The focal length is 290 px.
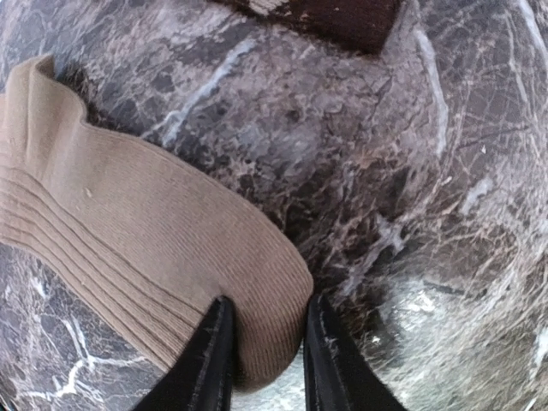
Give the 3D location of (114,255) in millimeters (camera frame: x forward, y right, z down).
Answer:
(103, -59, 19)

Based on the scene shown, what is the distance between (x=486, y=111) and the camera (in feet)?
0.237

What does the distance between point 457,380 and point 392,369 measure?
3.0 centimetres

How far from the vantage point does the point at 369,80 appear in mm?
80

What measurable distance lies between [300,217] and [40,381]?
0.217 m

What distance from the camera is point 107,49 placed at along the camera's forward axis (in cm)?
9.8

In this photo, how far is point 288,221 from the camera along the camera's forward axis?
9.0 centimetres

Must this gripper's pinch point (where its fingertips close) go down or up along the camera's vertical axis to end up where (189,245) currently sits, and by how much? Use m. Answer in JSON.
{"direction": "up", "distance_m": 0.017}

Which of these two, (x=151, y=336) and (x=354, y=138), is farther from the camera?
(x=151, y=336)

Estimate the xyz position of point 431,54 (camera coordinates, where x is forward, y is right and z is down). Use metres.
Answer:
(0.074, 0.053, -0.048)

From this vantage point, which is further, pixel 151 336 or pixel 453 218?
pixel 151 336

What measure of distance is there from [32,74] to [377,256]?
6.18 inches

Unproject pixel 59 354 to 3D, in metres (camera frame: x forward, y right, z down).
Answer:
(0.128, -0.121, 0.087)

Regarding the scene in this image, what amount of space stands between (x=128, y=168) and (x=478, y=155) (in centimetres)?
11.7

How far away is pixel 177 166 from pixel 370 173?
6.1 centimetres

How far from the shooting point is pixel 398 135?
80mm

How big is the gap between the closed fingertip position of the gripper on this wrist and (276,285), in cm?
0.8

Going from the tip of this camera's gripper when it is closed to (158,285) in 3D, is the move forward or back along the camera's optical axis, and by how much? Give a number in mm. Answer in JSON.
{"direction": "forward", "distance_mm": 18}

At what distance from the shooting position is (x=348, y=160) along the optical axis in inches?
3.32

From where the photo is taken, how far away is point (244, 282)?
8.8 centimetres

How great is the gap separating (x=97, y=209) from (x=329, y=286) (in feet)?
0.294

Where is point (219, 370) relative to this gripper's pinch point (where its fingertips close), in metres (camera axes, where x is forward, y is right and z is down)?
(-0.023, -0.011, 0.007)

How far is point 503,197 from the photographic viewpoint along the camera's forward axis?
0.243ft

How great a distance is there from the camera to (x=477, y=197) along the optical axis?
76mm
